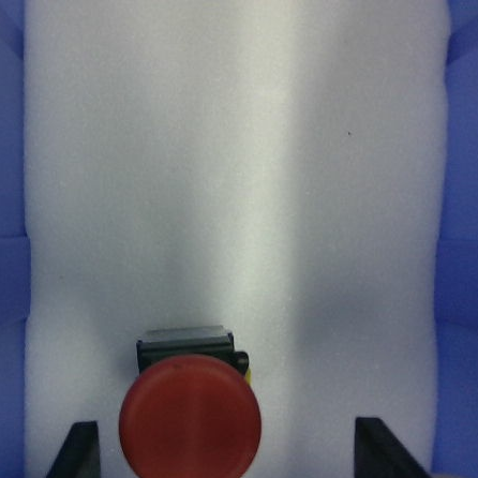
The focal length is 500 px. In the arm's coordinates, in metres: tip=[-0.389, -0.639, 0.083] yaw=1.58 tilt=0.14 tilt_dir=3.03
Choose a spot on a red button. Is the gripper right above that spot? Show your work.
Red button: pixel (189, 420)
Going straight down, the gripper lands at: (224, 436)
Offset right in the picture: about -0.011 m
Offset up in the picture: about 0.012 m
Picture right, in the arm's axes = (cos(yaw), sin(yaw)) = (cos(1.58), sin(1.58)) = (-0.009, 1.000)
Picture up, in the arm's axes = (-sin(yaw), cos(yaw)) = (-1.000, -0.009)
Move = offset right * picture right + offset up * picture up = -0.011 * (-0.009, 1.000) + 0.012 * (-1.000, -0.009) = (-0.012, -0.011) m
Target = tip + move = (-0.389, -0.639) + (-0.012, -0.011) = (-0.401, -0.650) m
Distance to move = sqrt((-0.012)^2 + (-0.011)^2) = 0.016 m
Lined up (within 0.02 m)? 0.016 < 0.02, so yes
